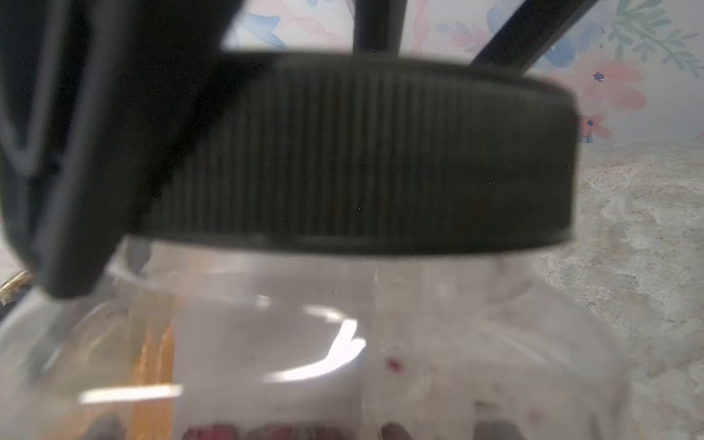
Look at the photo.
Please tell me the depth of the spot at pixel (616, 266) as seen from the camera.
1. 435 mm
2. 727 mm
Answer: 1
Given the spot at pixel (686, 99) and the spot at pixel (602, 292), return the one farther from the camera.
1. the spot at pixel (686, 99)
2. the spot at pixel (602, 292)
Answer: 1
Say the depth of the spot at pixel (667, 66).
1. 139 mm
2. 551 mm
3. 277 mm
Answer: 2
